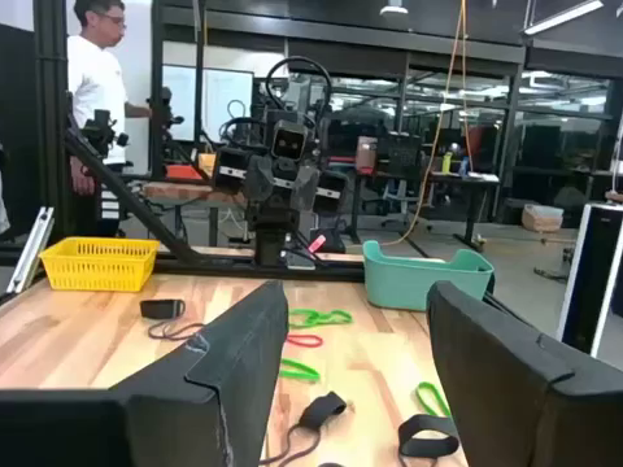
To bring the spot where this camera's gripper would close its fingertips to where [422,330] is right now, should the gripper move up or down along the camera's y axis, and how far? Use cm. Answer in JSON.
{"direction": "down", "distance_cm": 12.0}

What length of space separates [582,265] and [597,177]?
2251 millimetres

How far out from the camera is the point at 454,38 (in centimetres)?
367.0

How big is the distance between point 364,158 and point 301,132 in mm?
3089

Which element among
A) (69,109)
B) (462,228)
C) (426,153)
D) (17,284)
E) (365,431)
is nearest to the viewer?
(365,431)

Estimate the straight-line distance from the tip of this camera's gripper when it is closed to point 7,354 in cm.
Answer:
50.1

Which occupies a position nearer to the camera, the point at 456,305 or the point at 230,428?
the point at 230,428

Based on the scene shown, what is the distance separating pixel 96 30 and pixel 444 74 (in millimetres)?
2868

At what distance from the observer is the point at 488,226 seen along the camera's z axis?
178.04 inches

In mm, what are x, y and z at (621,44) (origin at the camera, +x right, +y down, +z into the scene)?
(2955, -1801, 3885)

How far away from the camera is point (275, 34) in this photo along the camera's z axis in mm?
3398

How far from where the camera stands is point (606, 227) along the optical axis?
1.591 m

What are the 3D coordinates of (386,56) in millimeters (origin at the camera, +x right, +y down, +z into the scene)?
(648, -1531, 3609)

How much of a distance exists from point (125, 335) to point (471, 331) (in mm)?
523

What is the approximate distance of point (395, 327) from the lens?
23.77 inches

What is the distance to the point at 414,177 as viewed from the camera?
367.0cm

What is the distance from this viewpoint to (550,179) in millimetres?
4238

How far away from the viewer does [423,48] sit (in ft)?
11.880

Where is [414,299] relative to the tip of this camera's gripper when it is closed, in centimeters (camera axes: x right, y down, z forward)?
(14.7, 8.3, 54.0)

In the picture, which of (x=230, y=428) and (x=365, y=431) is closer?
(x=230, y=428)

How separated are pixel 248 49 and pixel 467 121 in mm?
2054

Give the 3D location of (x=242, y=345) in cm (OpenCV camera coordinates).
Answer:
(-1.1, 1.9, 7.0)

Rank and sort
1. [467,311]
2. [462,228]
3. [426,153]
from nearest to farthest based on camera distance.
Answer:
1. [467,311]
2. [426,153]
3. [462,228]

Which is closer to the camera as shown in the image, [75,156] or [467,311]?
[467,311]

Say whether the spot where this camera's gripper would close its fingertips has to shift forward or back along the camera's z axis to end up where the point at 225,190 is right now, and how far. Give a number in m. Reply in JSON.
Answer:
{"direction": "forward", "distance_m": 0.482}

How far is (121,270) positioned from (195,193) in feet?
2.594

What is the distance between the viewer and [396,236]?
4.159 metres
